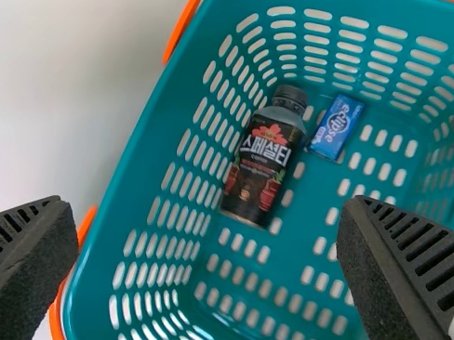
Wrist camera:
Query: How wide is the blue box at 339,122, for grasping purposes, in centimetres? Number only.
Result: 3.8
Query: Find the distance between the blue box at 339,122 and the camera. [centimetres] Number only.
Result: 42.9
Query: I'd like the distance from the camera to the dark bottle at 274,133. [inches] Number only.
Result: 15.6
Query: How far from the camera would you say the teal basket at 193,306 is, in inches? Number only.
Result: 17.3
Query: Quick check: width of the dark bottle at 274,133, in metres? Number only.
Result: 0.059
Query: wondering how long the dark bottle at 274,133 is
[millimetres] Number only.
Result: 165
